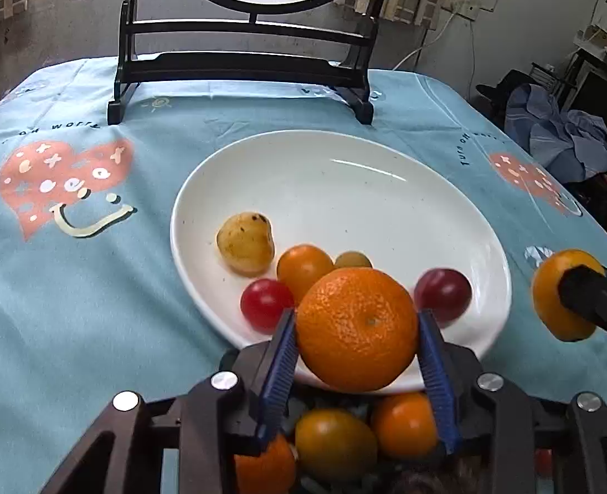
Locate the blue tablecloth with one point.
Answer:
[52, 278]

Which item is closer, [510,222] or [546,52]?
[510,222]

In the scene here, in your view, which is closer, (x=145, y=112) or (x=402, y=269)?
(x=402, y=269)

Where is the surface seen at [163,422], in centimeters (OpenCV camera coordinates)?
(-3.6, 4.4, 7.2)

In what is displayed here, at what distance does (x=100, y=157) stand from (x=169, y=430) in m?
0.31

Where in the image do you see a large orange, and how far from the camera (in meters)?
[359, 327], 0.105 meters

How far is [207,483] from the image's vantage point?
4.9 centimetres

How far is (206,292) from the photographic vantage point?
7.56 inches

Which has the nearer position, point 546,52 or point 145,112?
point 145,112

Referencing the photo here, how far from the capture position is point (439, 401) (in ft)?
0.26

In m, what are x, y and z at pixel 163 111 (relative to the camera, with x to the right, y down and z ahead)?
(-0.179, -0.163, 0.375)

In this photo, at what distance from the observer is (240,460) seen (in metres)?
0.12

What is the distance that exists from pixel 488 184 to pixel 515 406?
0.38 m

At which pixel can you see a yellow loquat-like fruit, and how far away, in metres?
(246, 243), 0.209 metres

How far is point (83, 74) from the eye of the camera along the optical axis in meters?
0.44

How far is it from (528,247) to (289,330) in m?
0.30

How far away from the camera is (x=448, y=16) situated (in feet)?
3.15

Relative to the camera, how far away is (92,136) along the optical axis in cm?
31.1

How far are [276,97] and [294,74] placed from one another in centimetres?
4.3

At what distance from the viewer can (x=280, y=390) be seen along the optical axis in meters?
0.09

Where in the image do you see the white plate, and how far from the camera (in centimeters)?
(356, 178), 32.8 centimeters
